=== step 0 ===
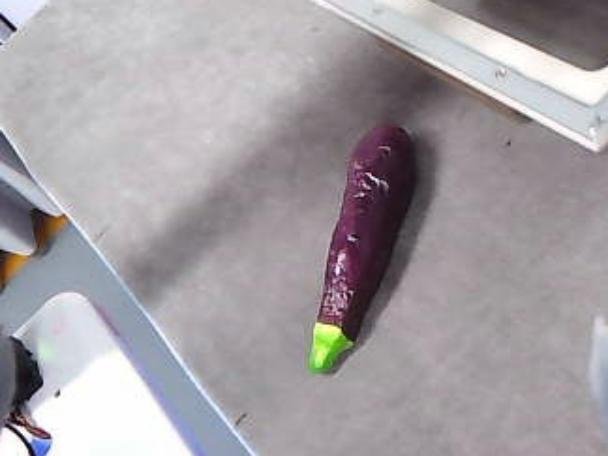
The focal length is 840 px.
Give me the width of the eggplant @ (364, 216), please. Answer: 1.6 inches
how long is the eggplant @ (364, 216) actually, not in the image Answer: 6.4 inches
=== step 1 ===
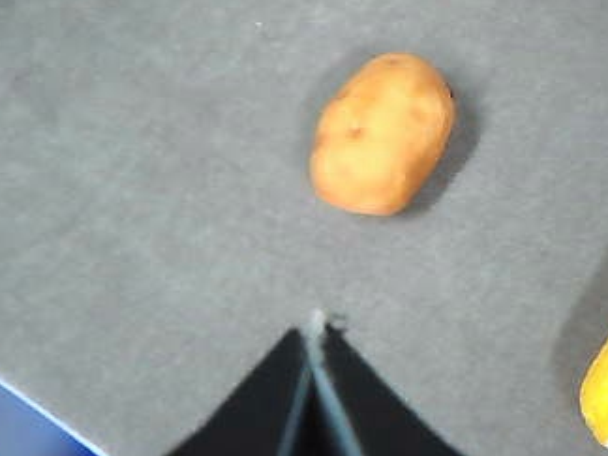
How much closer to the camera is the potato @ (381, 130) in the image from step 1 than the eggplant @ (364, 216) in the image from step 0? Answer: 5.0 inches
